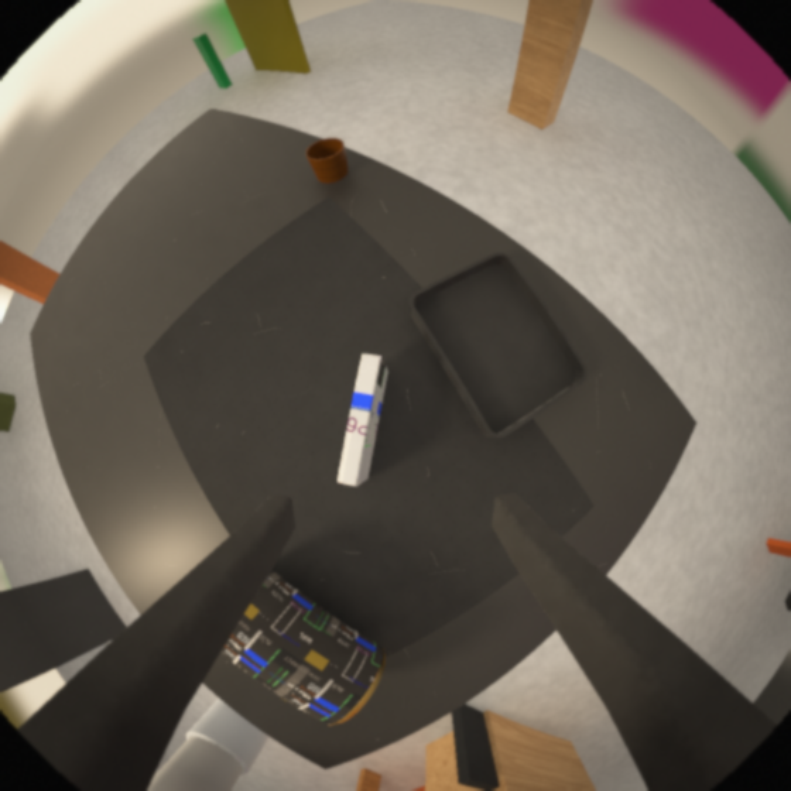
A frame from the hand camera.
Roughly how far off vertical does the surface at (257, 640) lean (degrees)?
63
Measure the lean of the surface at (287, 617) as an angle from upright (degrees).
25
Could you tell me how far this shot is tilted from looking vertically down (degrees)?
10
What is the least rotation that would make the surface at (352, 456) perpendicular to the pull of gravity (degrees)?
1
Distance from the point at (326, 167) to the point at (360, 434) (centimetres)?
24.0
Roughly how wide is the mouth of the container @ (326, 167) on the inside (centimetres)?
3.4
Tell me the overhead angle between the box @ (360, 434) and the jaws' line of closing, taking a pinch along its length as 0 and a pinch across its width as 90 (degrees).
79
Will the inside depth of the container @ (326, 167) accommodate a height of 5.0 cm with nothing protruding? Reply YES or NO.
NO
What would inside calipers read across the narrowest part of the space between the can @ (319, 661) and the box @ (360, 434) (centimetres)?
8.4
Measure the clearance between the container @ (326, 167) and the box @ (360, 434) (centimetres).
19.3
